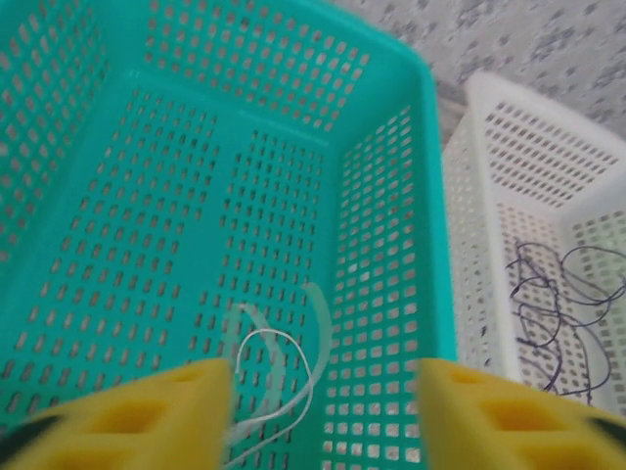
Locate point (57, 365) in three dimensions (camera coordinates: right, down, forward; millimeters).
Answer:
(-144, 72, 210)

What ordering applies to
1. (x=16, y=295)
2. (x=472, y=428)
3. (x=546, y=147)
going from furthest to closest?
(x=546, y=147) > (x=16, y=295) > (x=472, y=428)

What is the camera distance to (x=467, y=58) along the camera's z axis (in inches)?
18.27

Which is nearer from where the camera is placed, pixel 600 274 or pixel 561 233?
pixel 600 274

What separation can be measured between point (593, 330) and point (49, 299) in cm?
47.6

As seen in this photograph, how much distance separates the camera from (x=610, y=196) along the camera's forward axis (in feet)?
1.37

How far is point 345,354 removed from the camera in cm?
25.2

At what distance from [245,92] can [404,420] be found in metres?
0.27

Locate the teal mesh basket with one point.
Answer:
[381,196]

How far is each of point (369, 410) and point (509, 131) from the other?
0.30 meters

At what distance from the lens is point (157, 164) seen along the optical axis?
28.6 centimetres

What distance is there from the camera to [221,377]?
0.09 m

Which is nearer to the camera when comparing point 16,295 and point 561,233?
point 16,295

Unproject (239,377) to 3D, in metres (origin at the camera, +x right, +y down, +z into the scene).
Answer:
(-0.050, 0.091, 0.245)

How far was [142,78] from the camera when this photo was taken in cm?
30.7

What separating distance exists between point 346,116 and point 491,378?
29.2cm

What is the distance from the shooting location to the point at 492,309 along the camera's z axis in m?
0.23

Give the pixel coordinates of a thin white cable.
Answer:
(306, 376)

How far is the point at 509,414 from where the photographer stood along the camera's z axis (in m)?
0.07
